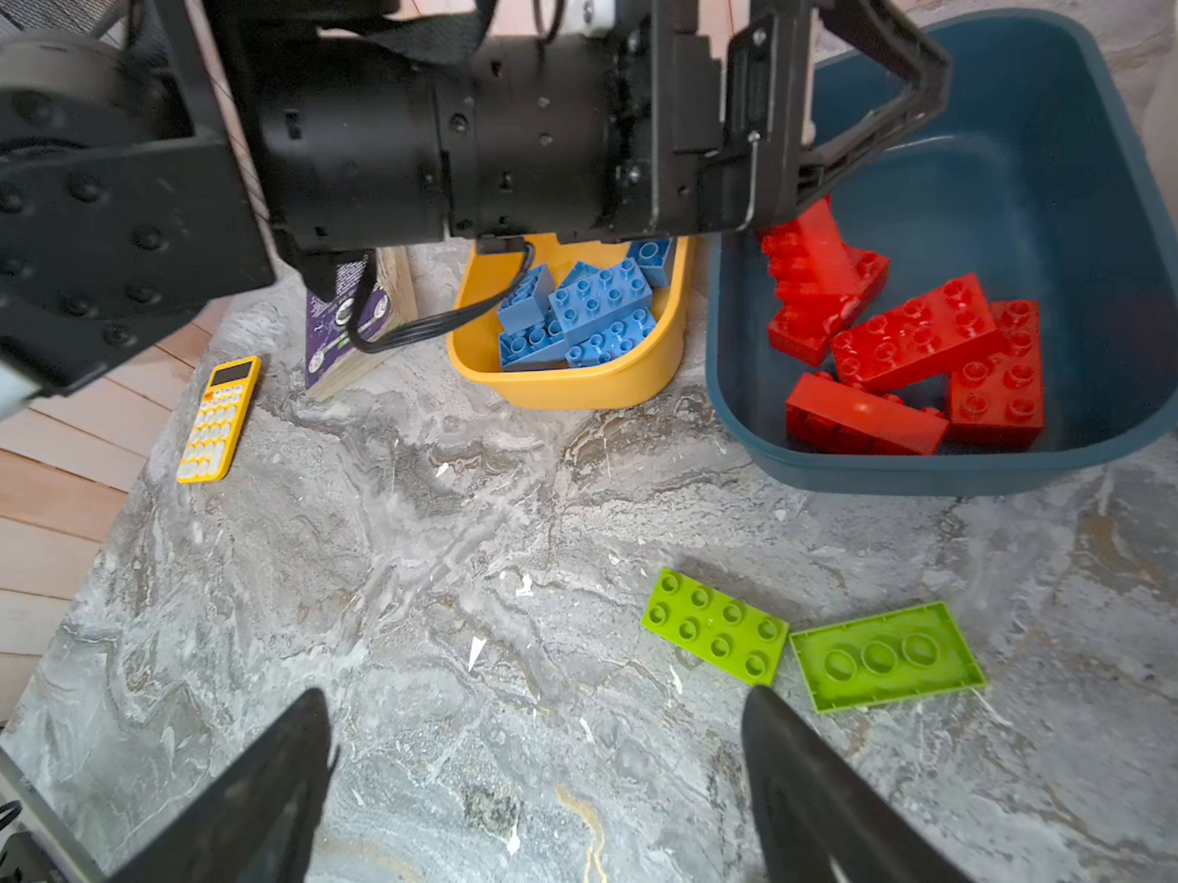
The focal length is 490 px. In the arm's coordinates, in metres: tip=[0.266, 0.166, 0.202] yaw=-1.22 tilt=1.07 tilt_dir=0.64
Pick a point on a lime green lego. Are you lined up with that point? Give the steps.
Lime green lego: pixel (697, 617)
Where the gripper would land if lowered vertically: (709, 728)
Gap right in the picture ≈ 0.007 m, ignoring height (the point only appears left of the landing spot because of the viewpoint)
Gap up in the picture ≈ 0.044 m
Picture right, in the arm's axes = (cos(yaw), sin(yaw)) = (cos(-1.22), sin(-1.22)) = (0.344, -0.939)
Picture up, in the arm's axes = (-sin(yaw), cos(yaw)) = (0.939, 0.344)
Move = gap right × picture right + gap up × picture up = 0.007 × (0.344, -0.939) + 0.044 × (0.939, 0.344) = (0.044, 0.009) m
New position = tip + move = (0.266, 0.166) + (0.044, 0.009) = (0.310, 0.175) m
Distance to move = √(0.044² + 0.009²) = 0.045 m
Lined up (within 0.02 m)? 0.045 ≥ 0.02, so no
